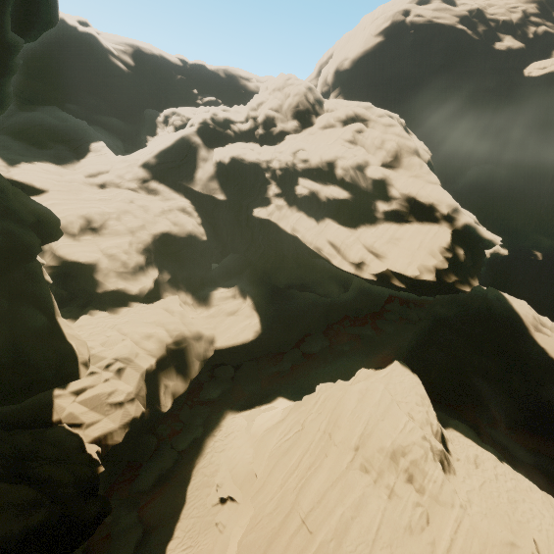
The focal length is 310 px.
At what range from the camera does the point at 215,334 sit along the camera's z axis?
27901mm

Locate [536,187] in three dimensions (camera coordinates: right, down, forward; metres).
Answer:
(45.57, -15.74, 52.68)

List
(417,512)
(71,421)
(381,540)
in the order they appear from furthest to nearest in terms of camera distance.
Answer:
(71,421) > (417,512) > (381,540)

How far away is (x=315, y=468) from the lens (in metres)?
16.7

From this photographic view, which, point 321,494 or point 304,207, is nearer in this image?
point 321,494

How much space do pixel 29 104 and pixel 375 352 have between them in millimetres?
53450

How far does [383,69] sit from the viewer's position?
66590mm

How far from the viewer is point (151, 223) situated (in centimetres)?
3034

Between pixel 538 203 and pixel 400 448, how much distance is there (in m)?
57.9

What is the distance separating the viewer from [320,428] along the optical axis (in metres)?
18.6

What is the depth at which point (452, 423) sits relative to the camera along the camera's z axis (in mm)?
21747

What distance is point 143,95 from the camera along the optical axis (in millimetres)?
52335

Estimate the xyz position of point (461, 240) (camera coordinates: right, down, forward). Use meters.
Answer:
(15.95, -3.19, 26.38)

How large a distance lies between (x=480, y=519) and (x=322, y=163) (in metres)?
27.7

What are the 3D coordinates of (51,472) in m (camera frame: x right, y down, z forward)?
(-7.80, 6.74, 11.44)

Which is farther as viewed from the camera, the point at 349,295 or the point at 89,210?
the point at 349,295

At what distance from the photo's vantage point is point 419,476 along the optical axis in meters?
15.4

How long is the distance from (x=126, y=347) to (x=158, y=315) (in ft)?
13.2

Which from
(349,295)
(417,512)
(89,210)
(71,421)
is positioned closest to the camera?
(417,512)

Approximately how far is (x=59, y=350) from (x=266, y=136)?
32.7m

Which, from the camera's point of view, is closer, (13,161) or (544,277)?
(13,161)

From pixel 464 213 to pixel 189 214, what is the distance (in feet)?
86.0

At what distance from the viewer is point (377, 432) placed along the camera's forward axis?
16.6m
